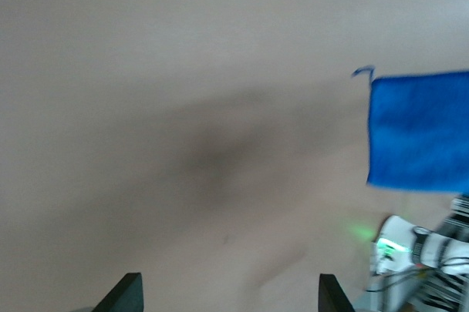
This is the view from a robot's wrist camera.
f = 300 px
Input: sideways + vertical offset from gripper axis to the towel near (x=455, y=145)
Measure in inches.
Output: The gripper should go 10.3 inches right and 3.4 inches up.
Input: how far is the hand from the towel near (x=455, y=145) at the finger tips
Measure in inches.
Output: Something like 13.5 inches.
